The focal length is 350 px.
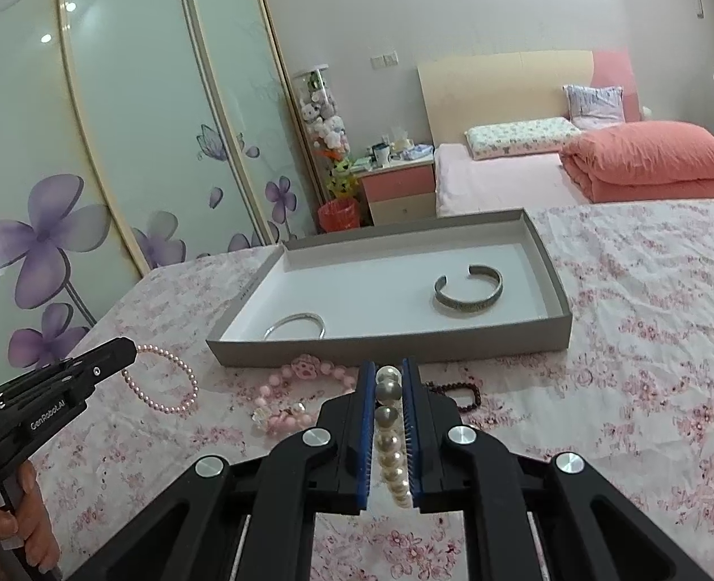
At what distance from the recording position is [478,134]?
1.749m

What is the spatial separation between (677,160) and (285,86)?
2263mm

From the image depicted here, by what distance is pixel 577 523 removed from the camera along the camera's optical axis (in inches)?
1.76

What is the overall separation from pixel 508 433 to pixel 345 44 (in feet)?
7.854

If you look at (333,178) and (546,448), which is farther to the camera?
(333,178)

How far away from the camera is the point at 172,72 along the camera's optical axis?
44.77 inches

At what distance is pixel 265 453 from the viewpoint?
0.234 metres

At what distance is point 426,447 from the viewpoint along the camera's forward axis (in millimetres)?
76

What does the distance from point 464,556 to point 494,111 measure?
7.456ft

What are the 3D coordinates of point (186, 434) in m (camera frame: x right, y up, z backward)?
(-0.156, -0.129, -0.268)

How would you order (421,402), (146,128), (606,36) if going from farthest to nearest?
1. (606,36)
2. (146,128)
3. (421,402)

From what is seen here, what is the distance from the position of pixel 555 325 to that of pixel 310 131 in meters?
2.167

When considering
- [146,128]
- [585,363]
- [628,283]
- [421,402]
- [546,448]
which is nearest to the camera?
[421,402]

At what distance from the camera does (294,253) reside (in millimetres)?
480

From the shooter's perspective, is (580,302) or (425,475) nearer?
(425,475)

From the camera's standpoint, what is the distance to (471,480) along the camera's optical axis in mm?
64

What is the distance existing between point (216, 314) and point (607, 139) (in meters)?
1.318

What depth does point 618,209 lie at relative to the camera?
0.375 meters

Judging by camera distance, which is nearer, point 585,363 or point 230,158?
point 585,363

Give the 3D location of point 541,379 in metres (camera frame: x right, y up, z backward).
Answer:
(0.129, -0.065, -0.218)

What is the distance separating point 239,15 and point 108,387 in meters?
2.151

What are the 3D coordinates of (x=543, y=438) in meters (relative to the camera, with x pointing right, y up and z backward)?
(0.113, -0.094, -0.181)

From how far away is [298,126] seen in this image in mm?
2213
